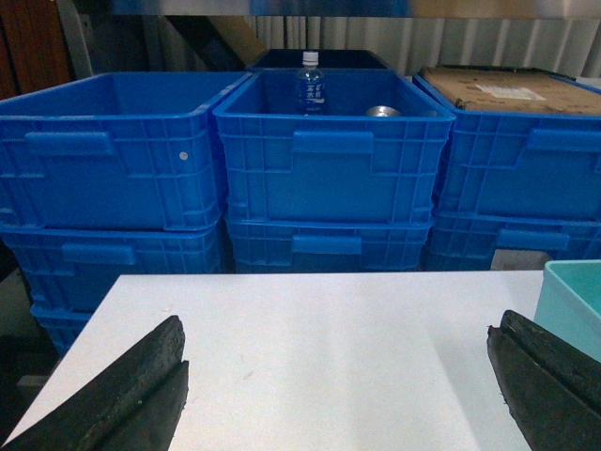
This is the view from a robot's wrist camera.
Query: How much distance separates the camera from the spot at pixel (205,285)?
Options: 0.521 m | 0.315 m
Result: 0.521 m
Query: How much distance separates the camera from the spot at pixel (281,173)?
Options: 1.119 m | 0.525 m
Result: 0.525 m
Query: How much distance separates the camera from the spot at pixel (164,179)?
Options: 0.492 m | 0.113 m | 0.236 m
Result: 0.492 m
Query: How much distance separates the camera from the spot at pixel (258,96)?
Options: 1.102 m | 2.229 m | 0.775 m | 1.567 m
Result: 0.775 m
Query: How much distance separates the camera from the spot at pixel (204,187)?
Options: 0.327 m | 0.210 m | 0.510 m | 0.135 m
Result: 0.510 m
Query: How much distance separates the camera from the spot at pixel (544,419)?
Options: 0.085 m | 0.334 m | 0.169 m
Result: 0.085 m
